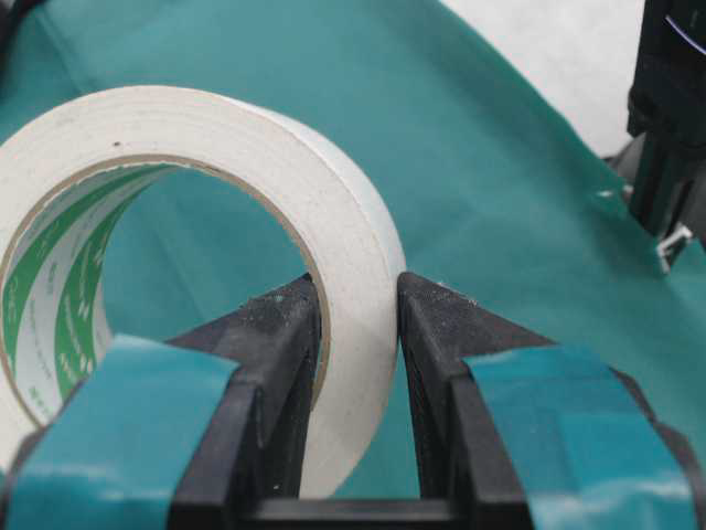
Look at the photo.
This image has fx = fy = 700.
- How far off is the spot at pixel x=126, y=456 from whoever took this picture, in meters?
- Roughly 0.070 meters.
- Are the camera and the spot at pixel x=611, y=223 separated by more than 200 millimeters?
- Yes.
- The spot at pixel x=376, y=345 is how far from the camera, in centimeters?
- Roughly 14.5 centimeters.
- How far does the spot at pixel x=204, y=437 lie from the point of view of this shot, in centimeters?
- Roughly 7.4 centimeters.
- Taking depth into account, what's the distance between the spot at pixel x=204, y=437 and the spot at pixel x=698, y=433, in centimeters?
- Roughly 33.1 centimeters.
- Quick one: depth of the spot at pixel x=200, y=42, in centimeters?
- Roughly 51.6 centimeters.
